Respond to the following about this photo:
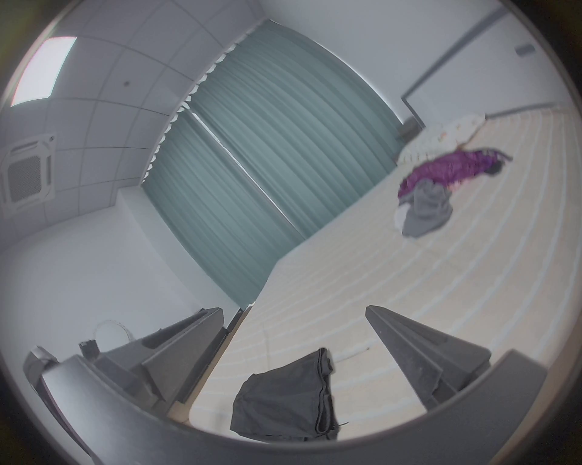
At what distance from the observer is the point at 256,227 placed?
193.5 centimetres

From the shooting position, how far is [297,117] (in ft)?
4.699

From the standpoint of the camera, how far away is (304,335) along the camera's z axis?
45.4 cm

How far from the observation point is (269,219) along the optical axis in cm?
186.9

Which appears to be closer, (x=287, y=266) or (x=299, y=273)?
(x=299, y=273)

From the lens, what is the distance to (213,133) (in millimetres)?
1628

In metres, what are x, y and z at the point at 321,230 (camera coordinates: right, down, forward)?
(0.284, -0.021, 1.436)

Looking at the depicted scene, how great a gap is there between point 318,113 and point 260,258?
73.30 inches

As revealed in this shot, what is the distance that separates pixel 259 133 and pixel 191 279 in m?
2.199

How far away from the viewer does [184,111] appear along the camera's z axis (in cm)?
158.4

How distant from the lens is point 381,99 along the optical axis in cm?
122.7

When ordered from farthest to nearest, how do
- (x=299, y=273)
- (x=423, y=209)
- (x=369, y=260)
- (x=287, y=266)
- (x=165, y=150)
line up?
(x=165, y=150), (x=287, y=266), (x=299, y=273), (x=369, y=260), (x=423, y=209)

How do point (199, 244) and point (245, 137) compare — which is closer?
point (245, 137)

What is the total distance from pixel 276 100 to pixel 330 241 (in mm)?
1605

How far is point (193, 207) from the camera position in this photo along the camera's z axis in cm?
202.4

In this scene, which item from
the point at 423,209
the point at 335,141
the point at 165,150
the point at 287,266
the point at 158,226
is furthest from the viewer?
the point at 158,226

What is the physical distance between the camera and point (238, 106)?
1475 millimetres

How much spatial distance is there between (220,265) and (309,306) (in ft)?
6.676

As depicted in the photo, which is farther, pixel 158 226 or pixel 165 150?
pixel 158 226

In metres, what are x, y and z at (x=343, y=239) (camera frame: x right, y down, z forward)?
(0.307, 0.036, 0.892)

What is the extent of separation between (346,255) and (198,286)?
227.0 centimetres

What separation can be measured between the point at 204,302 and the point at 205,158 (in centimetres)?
201.2

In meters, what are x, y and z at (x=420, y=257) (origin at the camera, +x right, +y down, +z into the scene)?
(0.361, 0.068, 0.358)
